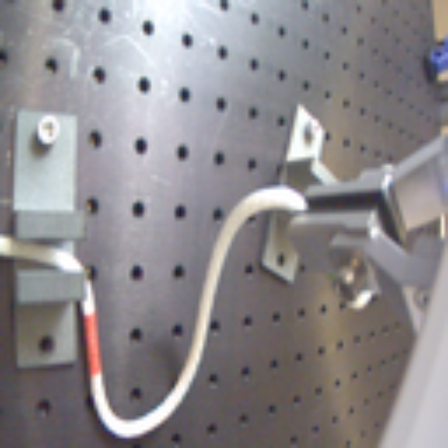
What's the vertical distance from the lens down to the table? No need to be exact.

175 mm

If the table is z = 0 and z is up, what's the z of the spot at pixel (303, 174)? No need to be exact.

17 mm

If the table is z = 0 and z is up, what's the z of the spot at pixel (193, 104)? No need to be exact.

0 mm

